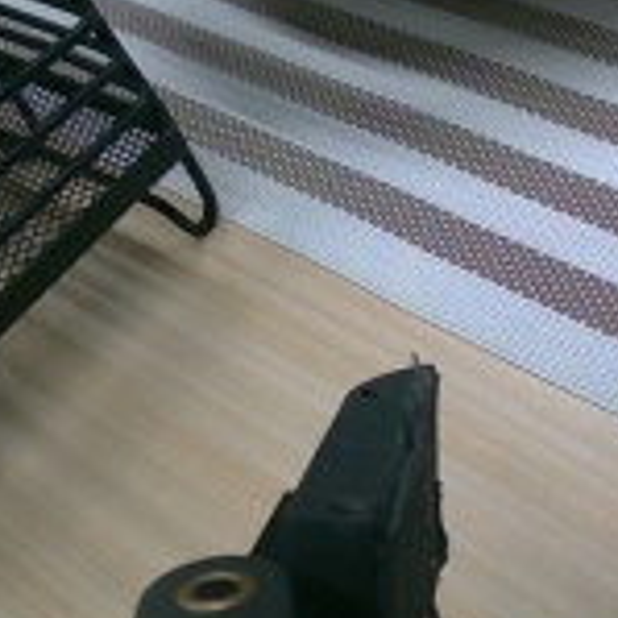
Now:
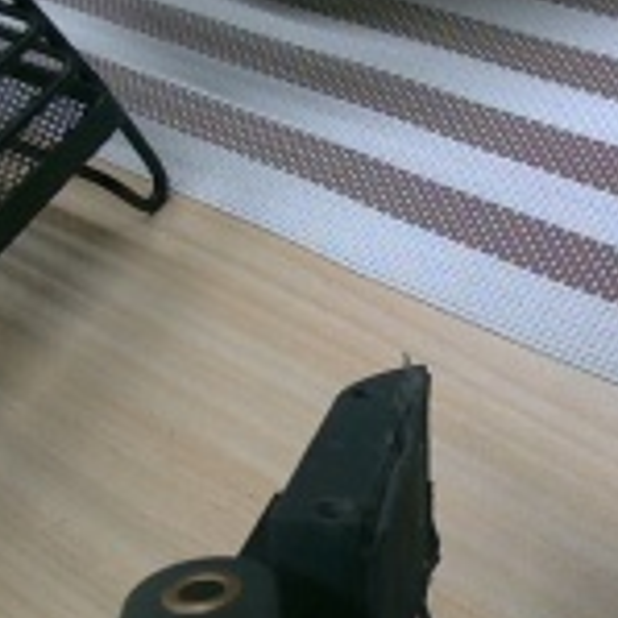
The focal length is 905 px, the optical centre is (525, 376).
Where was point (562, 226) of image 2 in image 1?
[599, 275]
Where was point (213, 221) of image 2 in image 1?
[260, 249]
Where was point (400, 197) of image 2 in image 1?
[444, 237]
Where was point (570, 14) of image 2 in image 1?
[613, 73]
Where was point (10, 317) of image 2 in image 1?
[59, 331]
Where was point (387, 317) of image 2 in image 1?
[430, 353]
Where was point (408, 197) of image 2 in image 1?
[452, 238]
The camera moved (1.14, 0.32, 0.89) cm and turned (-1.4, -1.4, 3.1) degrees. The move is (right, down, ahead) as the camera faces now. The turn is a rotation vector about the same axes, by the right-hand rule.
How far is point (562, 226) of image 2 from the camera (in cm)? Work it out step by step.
Same point in image 1: (599, 275)
Lens distortion: small
Corrected for the turn = (599, 275) rotated by (1.4, 1.4, -3.1) degrees = (615, 248)
Shift in x = 615 - 562 = 53 px
Pixels from centre = 615 - 525 = 90 px
Depth = (focal length × move right - pixels from centre × move ahead) / shift = (905 × 1.14 - 90 × 0.89) / 53 = (1031.7 - 80.1) / 53 = 951.6 / 53 = 18.0 cm
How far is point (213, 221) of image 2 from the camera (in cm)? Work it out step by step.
Same point in image 1: (260, 249)
Lens distortion: small
Corrected for the turn = (260, 249) rotated by (1.4, 1.4, -3.1) degrees = (276, 241)
Shift in x = 276 - 213 = 63 px
Pixels from centre = 276 - 525 = -249 px
Depth = (focal length × move right - pixels from centre × move ahead) / shift = (905 × 1.14 - (-249) × 0.89) / 63 = (1031.7 - (-221.61)) / 63 = 1253.31 / 63 = 19.9 cm
